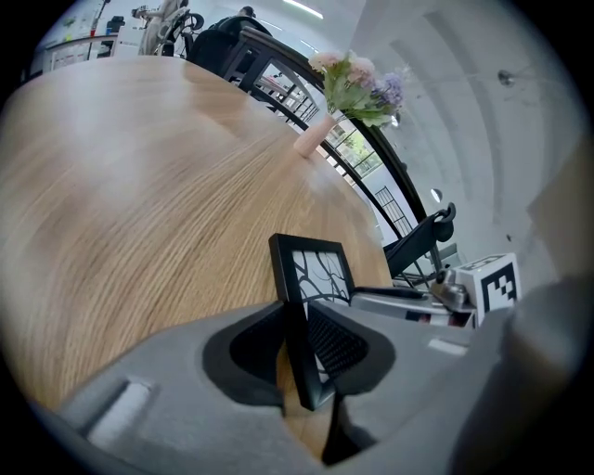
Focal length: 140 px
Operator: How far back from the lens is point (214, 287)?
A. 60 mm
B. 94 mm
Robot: B
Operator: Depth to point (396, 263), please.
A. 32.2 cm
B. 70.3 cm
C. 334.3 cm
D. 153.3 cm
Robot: B
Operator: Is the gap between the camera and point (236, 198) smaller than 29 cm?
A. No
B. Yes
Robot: B
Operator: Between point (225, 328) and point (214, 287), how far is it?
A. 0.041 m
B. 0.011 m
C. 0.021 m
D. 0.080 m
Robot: A
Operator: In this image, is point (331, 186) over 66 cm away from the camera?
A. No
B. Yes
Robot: A
